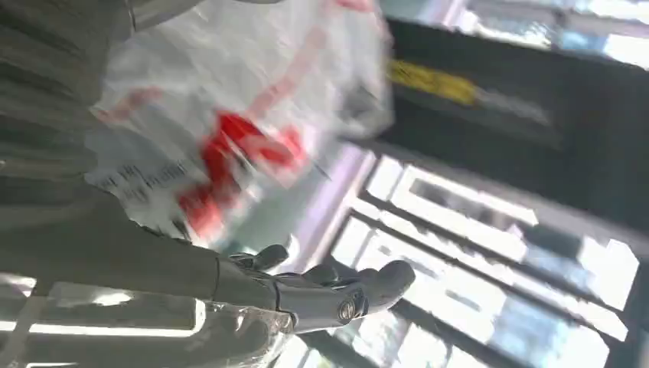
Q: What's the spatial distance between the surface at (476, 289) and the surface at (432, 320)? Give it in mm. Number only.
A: 362
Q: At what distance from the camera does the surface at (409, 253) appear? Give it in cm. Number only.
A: 241.1
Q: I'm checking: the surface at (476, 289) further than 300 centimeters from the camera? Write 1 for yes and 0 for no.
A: 0
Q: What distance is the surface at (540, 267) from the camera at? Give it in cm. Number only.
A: 212.0
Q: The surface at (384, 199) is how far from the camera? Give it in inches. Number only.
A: 101.3
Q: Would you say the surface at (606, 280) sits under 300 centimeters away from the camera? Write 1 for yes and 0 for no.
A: 1
